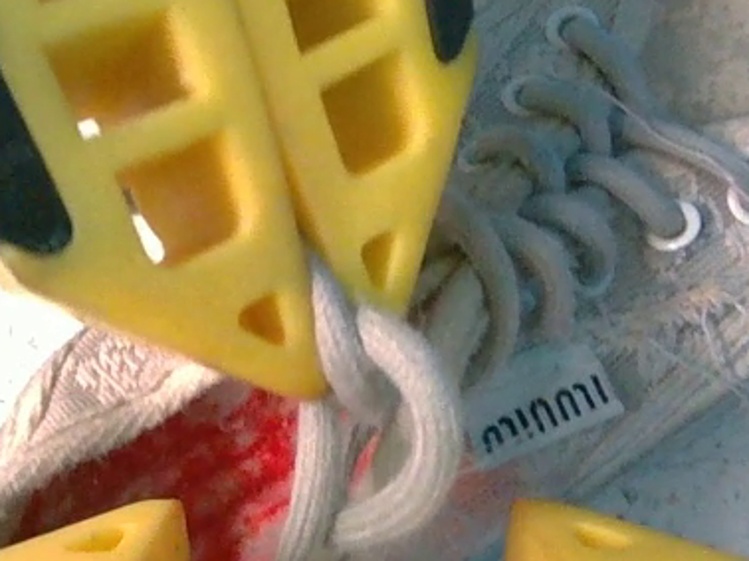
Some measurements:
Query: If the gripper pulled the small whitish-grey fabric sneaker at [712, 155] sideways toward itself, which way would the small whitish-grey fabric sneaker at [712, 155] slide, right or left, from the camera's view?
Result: left
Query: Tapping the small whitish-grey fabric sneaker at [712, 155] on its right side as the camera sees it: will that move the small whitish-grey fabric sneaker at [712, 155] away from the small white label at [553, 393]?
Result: no
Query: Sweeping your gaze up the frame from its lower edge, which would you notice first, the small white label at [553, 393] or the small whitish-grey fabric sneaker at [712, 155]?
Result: the small white label
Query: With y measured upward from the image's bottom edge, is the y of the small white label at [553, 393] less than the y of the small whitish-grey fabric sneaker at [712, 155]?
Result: yes
